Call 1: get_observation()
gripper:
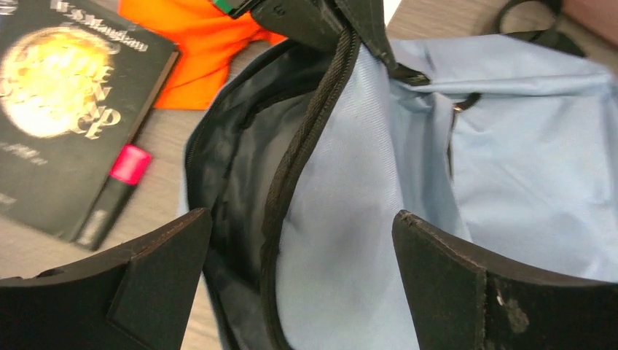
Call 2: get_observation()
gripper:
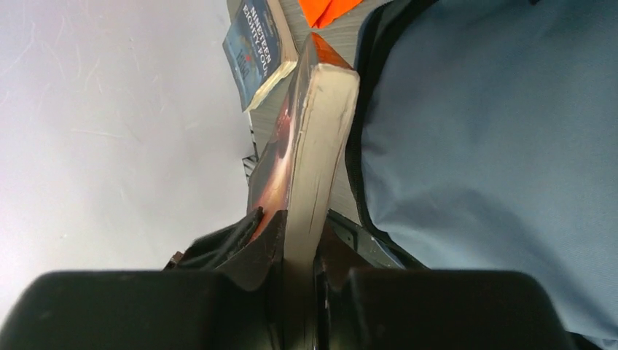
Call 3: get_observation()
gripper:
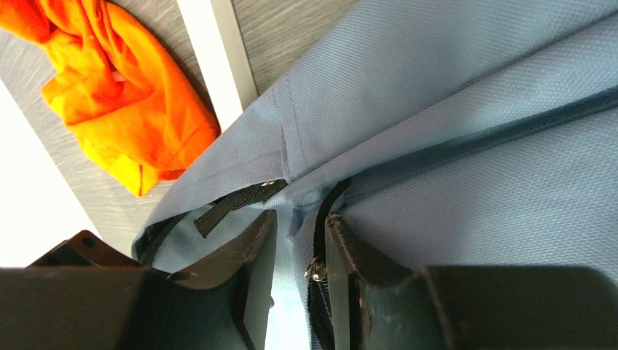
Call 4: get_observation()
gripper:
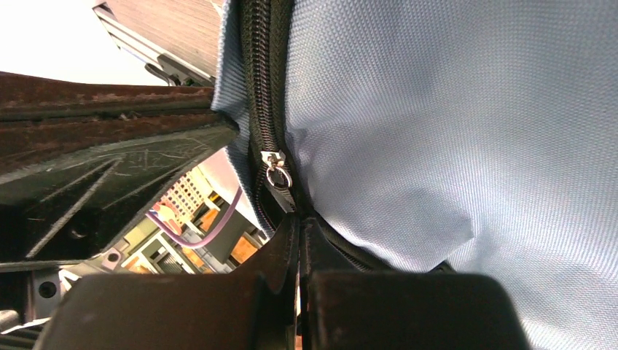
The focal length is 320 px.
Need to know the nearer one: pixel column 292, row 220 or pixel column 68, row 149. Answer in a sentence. Of pixel column 292, row 220 and pixel column 68, row 149, the one in front from the camera's view is pixel column 68, row 149.
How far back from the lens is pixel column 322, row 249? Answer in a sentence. The picture puts pixel column 322, row 249 at a depth of 9.5 cm.
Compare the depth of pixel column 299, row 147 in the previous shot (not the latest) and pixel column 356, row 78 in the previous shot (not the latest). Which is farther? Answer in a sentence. Given pixel column 299, row 147 in the previous shot (not the latest) and pixel column 356, row 78 in the previous shot (not the latest), the farther one from the lens is pixel column 299, row 147 in the previous shot (not the latest).
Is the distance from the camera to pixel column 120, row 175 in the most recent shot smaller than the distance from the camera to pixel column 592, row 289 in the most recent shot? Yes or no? Yes
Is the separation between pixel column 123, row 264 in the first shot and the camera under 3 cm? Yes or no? No
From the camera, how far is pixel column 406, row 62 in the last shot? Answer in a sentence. Pixel column 406, row 62 in the last shot appears at a camera distance of 11.1 cm.
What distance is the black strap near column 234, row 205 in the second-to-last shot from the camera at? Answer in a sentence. In camera coordinates, the black strap near column 234, row 205 in the second-to-last shot has a depth of 18.2 cm.
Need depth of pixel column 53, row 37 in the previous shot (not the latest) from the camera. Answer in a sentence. The range from the camera to pixel column 53, row 37 in the previous shot (not the latest) is 28.9 cm.
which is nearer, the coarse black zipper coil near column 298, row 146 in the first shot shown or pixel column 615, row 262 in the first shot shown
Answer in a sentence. Between the coarse black zipper coil near column 298, row 146 in the first shot shown and pixel column 615, row 262 in the first shot shown, the lens is nearest to the coarse black zipper coil near column 298, row 146 in the first shot shown.
